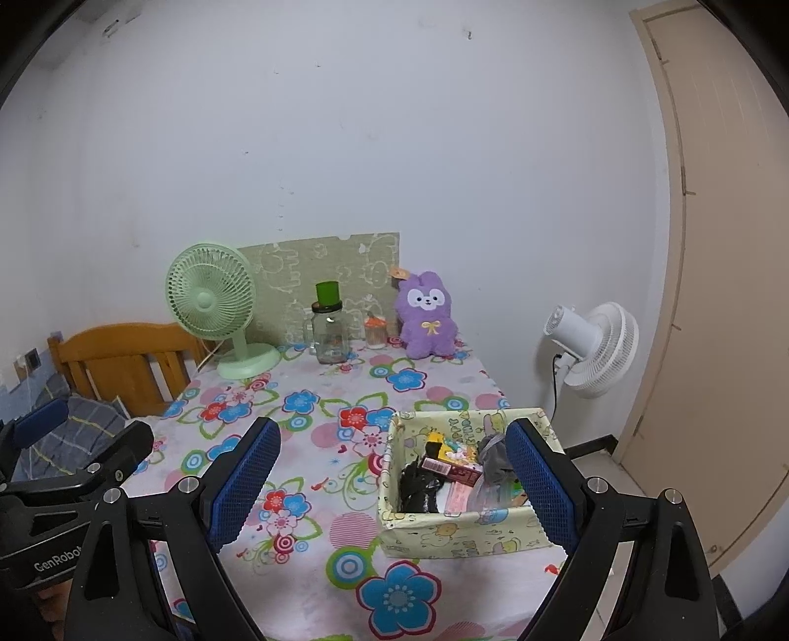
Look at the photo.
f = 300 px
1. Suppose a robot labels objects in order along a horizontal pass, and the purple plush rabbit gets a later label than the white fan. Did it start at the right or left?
right
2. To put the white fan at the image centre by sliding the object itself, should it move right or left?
left
